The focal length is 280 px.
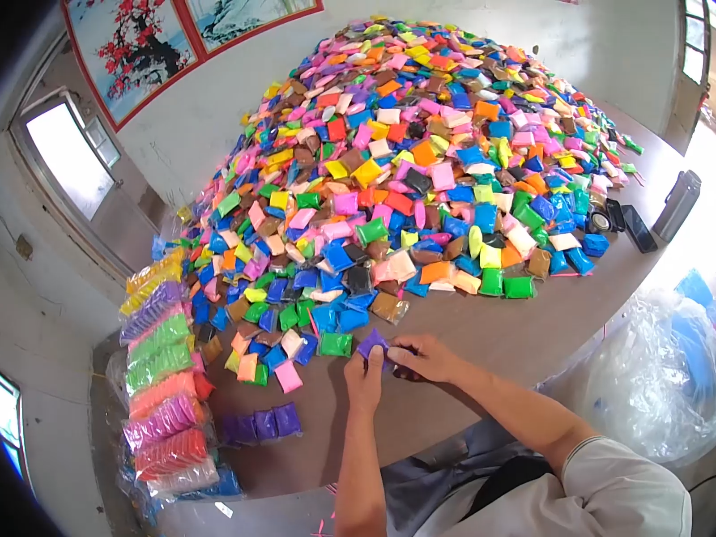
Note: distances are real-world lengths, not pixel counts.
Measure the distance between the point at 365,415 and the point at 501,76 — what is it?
0.928 meters

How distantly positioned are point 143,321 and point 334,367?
0.550 metres

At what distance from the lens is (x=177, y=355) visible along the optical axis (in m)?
0.518

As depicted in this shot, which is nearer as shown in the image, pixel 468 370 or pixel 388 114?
pixel 468 370

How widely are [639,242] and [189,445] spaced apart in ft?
3.662

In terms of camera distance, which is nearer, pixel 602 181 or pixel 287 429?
pixel 287 429

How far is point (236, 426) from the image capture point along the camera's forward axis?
0.468 metres

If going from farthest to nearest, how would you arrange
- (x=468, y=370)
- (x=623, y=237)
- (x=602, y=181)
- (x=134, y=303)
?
(x=134, y=303) → (x=602, y=181) → (x=623, y=237) → (x=468, y=370)

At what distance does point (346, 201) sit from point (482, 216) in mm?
304

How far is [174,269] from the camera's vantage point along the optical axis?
0.638 meters

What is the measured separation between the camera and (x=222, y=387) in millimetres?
528

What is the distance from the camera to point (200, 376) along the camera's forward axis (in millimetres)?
537

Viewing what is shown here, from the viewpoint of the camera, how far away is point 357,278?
21.73 inches

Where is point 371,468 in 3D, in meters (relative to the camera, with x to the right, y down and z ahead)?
(0.013, 0.315, 0.349)

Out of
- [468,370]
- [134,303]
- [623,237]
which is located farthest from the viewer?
[134,303]

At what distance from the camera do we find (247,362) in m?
0.531

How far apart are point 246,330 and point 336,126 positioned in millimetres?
548

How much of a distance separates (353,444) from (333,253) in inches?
14.50

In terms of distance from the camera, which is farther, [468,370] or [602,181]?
[602,181]

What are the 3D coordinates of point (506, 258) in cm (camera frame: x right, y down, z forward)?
(31.0, -2.0, 51.5)

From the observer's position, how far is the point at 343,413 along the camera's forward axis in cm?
45.5

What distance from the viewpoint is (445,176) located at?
22.33 inches

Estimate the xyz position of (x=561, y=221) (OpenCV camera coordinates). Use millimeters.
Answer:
(459, -108, 493)
